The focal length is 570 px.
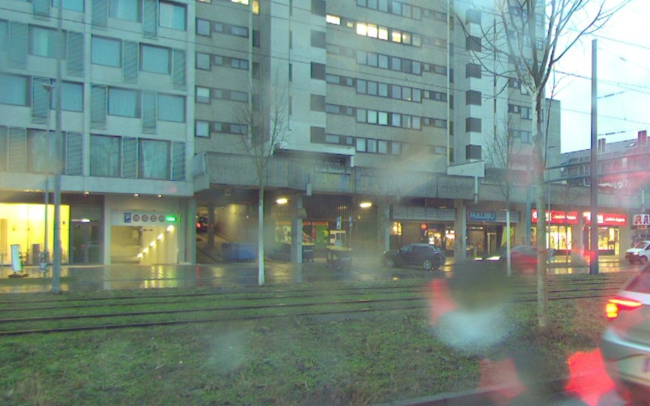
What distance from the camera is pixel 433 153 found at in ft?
196

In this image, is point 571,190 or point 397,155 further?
point 397,155

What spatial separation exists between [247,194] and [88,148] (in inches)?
572

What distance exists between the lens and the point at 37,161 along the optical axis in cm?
3399

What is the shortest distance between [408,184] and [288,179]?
1029 cm

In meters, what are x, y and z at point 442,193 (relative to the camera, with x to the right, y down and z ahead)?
(9.30, -0.75, 44.34)

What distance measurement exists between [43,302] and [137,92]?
89.8 ft

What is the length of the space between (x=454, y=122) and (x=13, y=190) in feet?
137

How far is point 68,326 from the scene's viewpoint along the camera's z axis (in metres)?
8.22

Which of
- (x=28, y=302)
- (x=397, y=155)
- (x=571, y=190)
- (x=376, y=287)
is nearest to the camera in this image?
(x=28, y=302)

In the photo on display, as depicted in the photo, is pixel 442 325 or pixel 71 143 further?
pixel 71 143

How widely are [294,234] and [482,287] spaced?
27172mm

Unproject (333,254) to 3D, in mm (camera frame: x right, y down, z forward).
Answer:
(557, 2996, 34986)

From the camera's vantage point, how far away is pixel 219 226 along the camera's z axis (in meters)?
58.3

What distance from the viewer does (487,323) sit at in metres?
8.61

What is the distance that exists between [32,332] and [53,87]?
9.41 m

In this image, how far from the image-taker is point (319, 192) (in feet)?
156

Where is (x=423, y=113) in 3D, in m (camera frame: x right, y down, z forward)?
(10.29, -8.98, 59.52)

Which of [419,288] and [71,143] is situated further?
[71,143]

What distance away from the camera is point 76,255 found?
3634 centimetres

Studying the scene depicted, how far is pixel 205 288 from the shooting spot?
47.1 feet

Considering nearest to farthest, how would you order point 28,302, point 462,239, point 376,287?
point 28,302 → point 376,287 → point 462,239

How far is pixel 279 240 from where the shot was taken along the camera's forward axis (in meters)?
44.4
